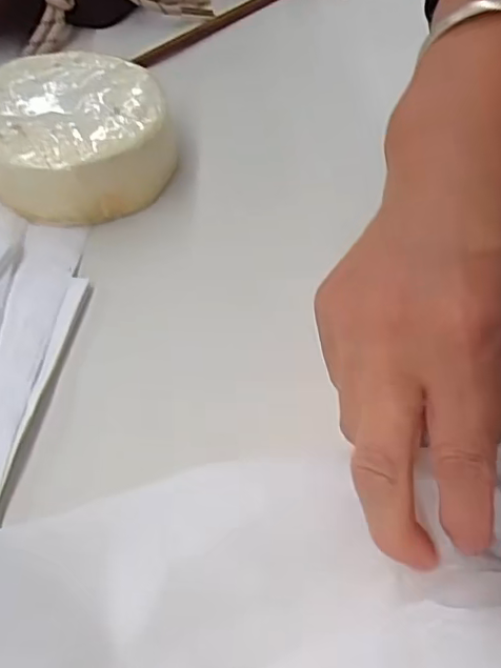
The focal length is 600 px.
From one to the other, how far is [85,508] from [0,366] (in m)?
0.07

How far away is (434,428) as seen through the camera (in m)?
0.18

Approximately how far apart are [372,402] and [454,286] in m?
0.04

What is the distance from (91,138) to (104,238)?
46mm

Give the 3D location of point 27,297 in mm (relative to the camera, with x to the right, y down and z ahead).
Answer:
(-97, -16, 272)

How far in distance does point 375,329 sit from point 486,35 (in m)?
0.12

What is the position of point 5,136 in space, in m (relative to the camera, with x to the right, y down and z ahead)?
(-0.111, -0.090, 0.287)

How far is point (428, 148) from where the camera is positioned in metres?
0.21

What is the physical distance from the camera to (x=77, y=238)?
0.30 meters

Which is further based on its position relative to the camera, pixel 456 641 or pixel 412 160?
pixel 412 160

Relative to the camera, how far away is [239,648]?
6.91 inches

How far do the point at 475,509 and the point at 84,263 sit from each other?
0.20m

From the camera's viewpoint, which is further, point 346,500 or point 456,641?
point 346,500

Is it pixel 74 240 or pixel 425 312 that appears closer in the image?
pixel 425 312

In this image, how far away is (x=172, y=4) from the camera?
1.332 ft

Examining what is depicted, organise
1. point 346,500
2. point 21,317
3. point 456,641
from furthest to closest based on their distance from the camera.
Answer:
point 21,317
point 346,500
point 456,641

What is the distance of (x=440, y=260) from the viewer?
18.4 cm

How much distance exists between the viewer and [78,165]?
0.914 ft

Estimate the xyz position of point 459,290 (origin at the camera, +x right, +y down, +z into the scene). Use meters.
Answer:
(0.062, -0.013, 0.174)

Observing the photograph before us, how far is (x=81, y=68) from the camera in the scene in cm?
31.8

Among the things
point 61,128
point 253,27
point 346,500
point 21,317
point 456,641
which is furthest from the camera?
point 253,27

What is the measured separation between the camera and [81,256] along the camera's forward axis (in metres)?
0.29

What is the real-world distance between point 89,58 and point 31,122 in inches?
2.20
